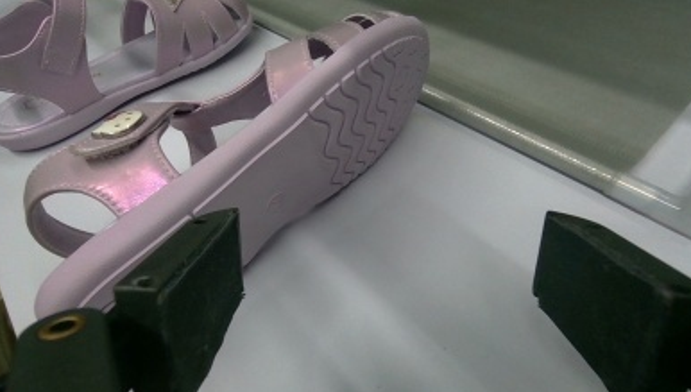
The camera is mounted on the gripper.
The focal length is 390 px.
> distance camera pixel (x=416, y=133)
202 millimetres.
> Would you say pixel (x=38, y=264) is behind pixel (x=584, y=76), depth-wise, from the camera's view?
No.
> What's the depth to pixel (x=389, y=131)?
180 millimetres.
> I'm wondering how far pixel (x=341, y=138) is from pixel (x=416, y=133).
66 millimetres.
> From the camera, how far is pixel (x=292, y=74)?
132 millimetres.
> What's the camera depth reading for pixel (x=341, y=138)?
149 millimetres.
